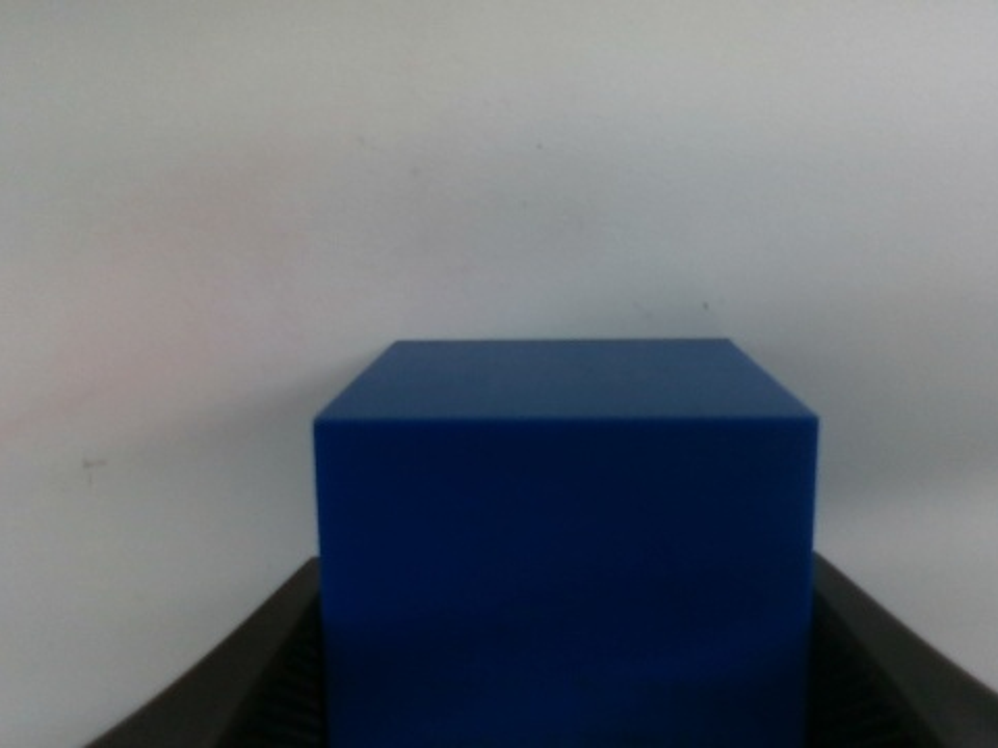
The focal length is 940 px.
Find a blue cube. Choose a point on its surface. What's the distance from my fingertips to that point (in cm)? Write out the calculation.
Where the fingertips would meet: at (574, 632), depth ≈ 11.9 cm
Blue cube: at (568, 478), depth ≈ 9.5 cm
Forward = object depth − fingertip depth = 9.5 − 11.9 = -2.4 cm
Right of the fingertips ≈ -0.2 cm
Down from the fingertips ≈ -2.2 cm
Distance = √(forward² + right² + down²) = √((-2.4)² + (-0.2)² + (-2.2)²) = 3.3 cm
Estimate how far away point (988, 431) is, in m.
0.142
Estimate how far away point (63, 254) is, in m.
0.142
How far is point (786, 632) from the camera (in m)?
0.098
